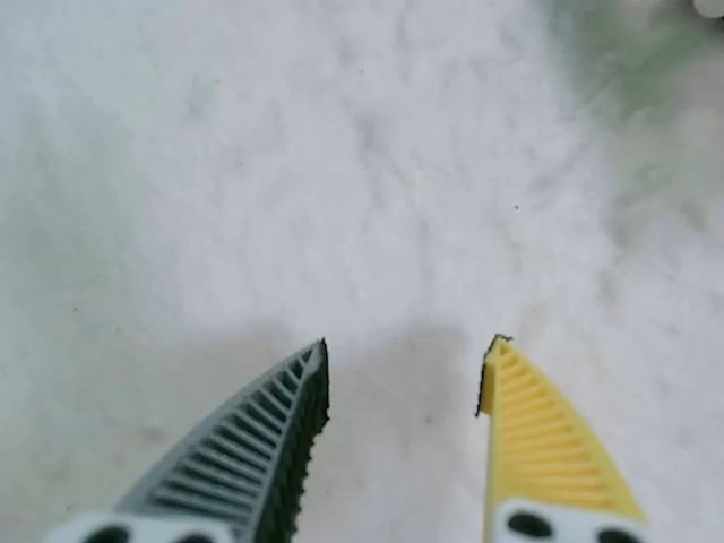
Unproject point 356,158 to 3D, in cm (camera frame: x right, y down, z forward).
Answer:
(-0.2, -3.7, 16.5)

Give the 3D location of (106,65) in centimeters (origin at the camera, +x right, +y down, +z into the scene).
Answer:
(-8.8, -7.1, 17.6)

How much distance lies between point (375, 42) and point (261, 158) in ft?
0.176

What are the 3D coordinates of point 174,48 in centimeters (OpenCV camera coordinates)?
(-6.4, -7.7, 17.5)

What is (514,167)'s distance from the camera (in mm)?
161

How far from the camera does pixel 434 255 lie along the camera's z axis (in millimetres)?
161

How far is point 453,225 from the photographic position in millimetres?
162

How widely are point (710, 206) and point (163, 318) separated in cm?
17.0

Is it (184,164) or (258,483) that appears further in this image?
(184,164)

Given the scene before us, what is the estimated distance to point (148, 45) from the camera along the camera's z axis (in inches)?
6.92

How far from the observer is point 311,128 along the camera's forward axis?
0.167 metres

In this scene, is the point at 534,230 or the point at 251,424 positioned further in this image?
the point at 534,230

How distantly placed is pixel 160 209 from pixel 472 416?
4.68 inches

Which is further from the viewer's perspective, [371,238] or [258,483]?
[371,238]

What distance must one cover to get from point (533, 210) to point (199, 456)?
0.119 meters

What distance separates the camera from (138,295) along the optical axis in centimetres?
16.2

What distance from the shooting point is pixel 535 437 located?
97 mm

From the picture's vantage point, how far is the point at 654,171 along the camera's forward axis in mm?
156

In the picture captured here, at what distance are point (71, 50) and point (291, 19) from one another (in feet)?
0.255

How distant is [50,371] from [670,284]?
19.2 centimetres

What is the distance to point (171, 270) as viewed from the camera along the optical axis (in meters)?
0.163
